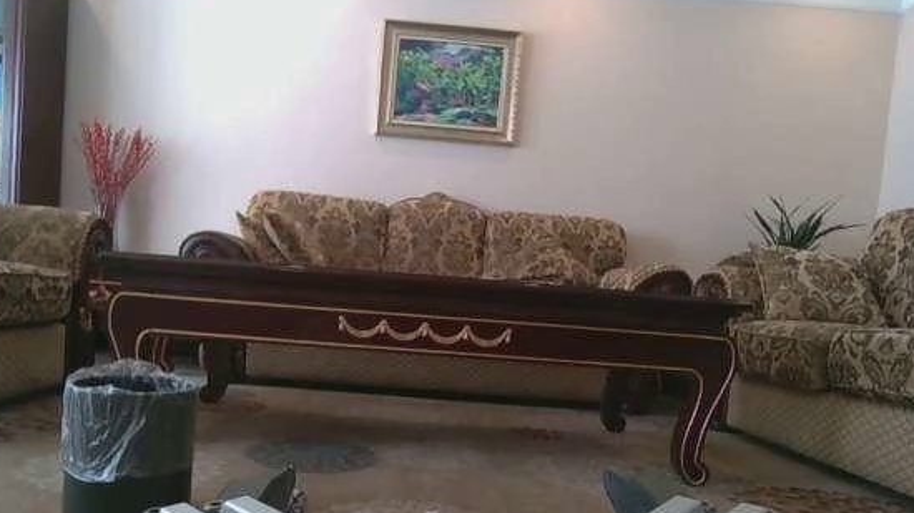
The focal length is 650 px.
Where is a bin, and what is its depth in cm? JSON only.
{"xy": [125, 445], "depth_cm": 106.6}
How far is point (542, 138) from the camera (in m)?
3.739
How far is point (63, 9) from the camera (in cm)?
358.7
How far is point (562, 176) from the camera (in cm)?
375.1
